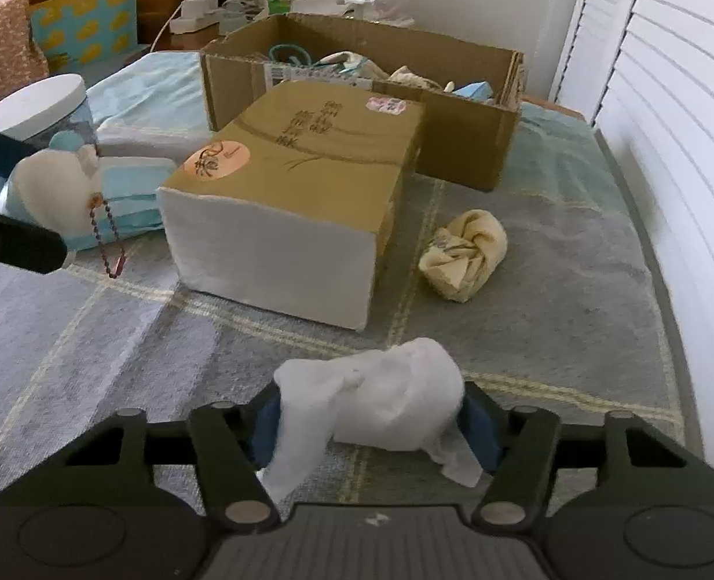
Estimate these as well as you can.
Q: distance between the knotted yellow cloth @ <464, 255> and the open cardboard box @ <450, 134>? distance from the knotted yellow cloth @ <464, 255> to the open cardboard box @ <450, 134> is roughly 0.098 metres
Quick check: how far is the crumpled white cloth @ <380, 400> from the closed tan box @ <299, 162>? distance from the crumpled white cloth @ <380, 400> to the closed tan box @ <299, 162> is roughly 0.106 metres
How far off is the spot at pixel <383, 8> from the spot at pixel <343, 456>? The estimated distance from the spot at pixel <383, 8> to the spot at pixel <343, 456> is 0.910 metres.
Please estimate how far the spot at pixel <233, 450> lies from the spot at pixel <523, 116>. The distance from the spot at pixel <233, 450> to the spot at pixel <523, 116> is 0.403 metres.
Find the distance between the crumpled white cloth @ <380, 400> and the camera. Along the camera's viewing axis, the crumpled white cloth @ <380, 400> is 0.121 metres out.
